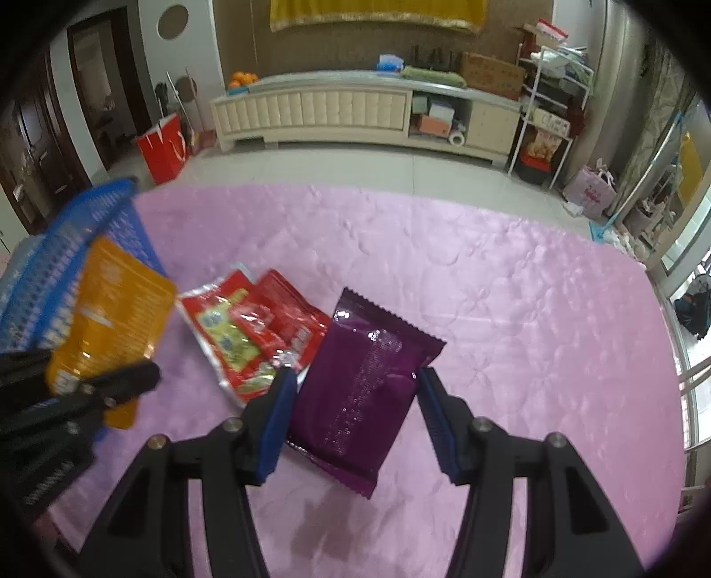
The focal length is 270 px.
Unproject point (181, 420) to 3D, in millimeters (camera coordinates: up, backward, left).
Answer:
(-99, -176, 145)

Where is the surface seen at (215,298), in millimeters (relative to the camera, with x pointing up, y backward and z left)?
(3, -238, 137)

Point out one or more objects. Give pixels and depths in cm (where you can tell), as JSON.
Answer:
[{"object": "purple packet", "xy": [365, 378], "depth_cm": 11.6}, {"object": "pink cloth", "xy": [489, 267], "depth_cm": 26.4}, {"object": "blue basket", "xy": [67, 240]}, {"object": "red bag", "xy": [165, 147], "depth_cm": 104.8}, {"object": "low cabinet", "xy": [356, 116], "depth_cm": 114.7}]

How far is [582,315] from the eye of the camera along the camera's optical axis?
22.1cm

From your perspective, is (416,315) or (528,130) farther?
(528,130)

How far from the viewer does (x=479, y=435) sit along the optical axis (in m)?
0.069

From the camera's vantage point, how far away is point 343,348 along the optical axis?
12.2 centimetres

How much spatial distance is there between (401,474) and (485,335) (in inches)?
5.39

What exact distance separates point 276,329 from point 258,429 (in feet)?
0.498

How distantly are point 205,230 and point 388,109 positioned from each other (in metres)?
1.214

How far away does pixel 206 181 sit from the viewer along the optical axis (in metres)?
1.170

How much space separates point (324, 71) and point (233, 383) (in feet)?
5.513

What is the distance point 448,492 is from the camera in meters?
0.149

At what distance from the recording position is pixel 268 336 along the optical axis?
21.9cm

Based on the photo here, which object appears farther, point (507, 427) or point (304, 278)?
point (304, 278)

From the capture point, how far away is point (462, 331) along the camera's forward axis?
224 millimetres

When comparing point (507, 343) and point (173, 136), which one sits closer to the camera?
point (507, 343)

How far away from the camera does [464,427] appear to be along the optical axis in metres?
0.077
